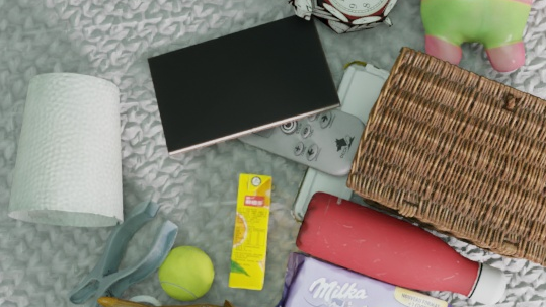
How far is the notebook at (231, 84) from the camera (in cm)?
111.3
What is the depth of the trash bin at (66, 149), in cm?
109.2
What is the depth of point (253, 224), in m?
1.081
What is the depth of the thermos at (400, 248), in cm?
105.6
